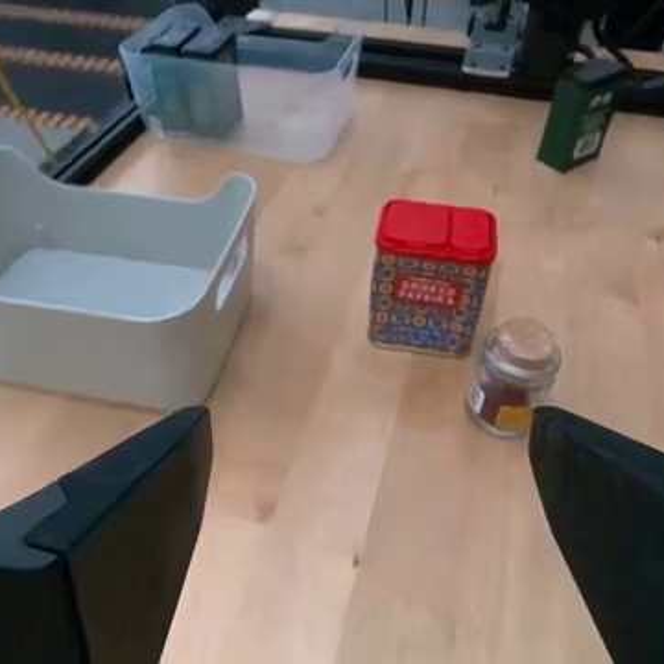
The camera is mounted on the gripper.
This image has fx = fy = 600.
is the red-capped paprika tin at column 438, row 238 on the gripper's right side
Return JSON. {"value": true}
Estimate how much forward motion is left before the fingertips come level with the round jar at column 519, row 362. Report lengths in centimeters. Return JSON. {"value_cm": 17.7}
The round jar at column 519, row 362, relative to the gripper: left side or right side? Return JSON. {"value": "right"}
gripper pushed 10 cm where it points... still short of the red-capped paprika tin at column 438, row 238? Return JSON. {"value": true}
